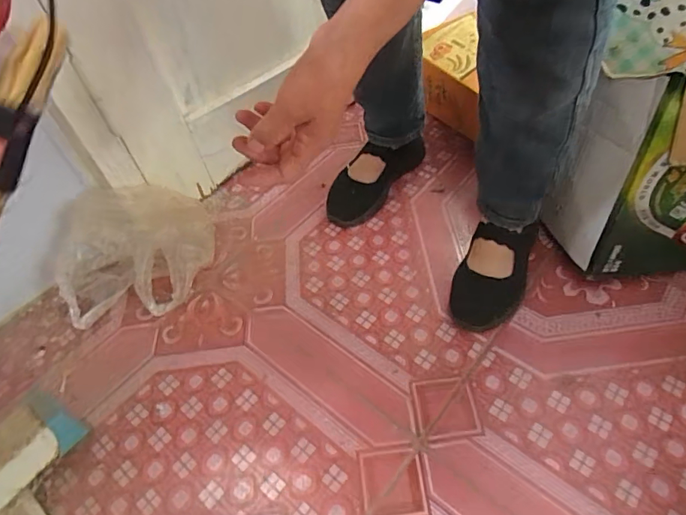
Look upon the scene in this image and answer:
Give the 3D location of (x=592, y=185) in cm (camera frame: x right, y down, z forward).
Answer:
(31.5, -9.0, 57.0)

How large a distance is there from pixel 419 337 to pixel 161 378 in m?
0.353

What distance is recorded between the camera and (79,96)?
0.603 m

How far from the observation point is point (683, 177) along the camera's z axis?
51.8cm

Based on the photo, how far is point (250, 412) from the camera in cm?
58.8

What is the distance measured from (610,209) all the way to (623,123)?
10.1 cm

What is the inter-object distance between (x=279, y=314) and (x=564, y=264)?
53.5 centimetres

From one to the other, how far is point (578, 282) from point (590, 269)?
0.042 metres

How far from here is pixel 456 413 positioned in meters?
0.556

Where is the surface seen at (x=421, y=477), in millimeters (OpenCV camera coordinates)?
(89, 248, 518)

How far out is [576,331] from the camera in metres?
0.608

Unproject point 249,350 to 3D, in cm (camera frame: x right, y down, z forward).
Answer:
(-12.7, 12.7, 63.7)

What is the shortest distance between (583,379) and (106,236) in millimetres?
694

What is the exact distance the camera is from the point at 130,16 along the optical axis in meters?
0.603

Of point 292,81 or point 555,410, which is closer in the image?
point 292,81

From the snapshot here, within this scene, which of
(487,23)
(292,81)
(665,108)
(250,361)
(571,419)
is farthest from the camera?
(250,361)

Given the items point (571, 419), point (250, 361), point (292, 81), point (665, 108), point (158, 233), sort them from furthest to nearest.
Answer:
point (158, 233) > point (250, 361) > point (571, 419) > point (665, 108) > point (292, 81)

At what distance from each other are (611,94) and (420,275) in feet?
1.097

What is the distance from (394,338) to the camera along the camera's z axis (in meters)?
0.627

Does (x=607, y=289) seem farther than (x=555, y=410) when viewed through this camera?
Yes

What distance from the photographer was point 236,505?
0.522m

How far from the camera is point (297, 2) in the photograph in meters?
0.778
